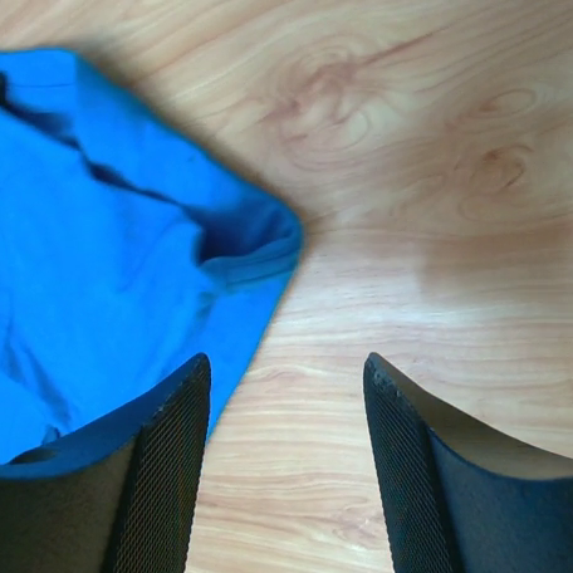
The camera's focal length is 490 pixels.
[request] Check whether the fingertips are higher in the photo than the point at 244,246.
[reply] No.
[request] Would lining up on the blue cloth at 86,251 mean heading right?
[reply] no
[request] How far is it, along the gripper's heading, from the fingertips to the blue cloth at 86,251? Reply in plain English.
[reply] Around 72 millimeters to go.
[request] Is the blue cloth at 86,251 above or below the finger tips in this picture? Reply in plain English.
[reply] In the picture, the blue cloth at 86,251 is above the finger tips.
